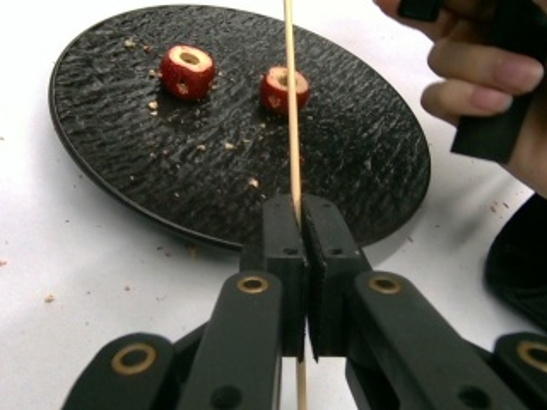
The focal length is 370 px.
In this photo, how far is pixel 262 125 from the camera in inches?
8.44

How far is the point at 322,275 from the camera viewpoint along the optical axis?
75mm

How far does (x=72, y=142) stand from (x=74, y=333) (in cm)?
7.6

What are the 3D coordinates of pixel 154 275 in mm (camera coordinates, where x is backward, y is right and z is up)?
(-148, -48, -29)

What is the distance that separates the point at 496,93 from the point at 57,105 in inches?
7.23

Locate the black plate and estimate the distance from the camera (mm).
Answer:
(341, 163), 209 mm

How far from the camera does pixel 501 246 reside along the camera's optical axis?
0.649ft

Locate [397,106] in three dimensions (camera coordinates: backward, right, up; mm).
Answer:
(-246, 81, 64)

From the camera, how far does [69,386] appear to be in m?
0.116

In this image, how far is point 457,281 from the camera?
19.2 centimetres

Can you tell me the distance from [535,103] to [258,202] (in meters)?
0.125

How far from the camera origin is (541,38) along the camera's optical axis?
0.146 meters

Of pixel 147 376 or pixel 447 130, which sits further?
pixel 447 130

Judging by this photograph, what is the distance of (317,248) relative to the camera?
0.081m

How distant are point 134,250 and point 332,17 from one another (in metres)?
0.324

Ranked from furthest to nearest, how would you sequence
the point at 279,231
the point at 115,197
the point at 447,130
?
1. the point at 447,130
2. the point at 115,197
3. the point at 279,231

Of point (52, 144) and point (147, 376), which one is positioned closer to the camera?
point (147, 376)

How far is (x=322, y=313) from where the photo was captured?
75 millimetres
